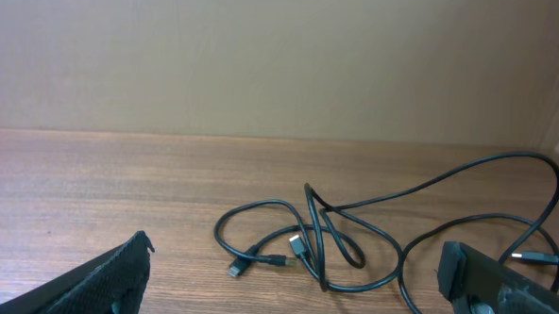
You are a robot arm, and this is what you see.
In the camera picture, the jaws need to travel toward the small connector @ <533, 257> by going down.
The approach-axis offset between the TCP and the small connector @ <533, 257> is 0.19 metres.
